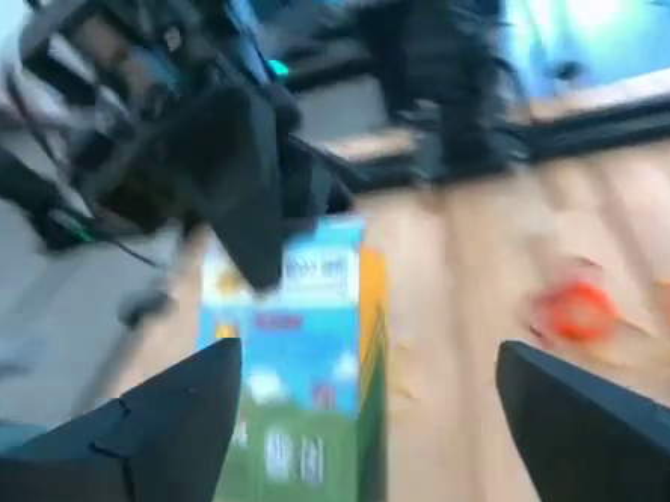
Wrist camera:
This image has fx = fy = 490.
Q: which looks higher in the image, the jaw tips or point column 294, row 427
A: In the image, the jaw tips appear higher than point column 294, row 427.
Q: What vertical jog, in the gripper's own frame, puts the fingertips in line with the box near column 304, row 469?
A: The up/down offset of the box near column 304, row 469 from the tool axis, in the end effector's frame, is 2.5 inches down.
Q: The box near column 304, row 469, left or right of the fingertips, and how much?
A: 0.8 inches to the left to line up with the box near column 304, row 469.
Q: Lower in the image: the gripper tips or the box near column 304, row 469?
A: The box near column 304, row 469 is lower in the image.
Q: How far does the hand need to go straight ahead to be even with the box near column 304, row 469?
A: 1.4 inches in the pointing direction.
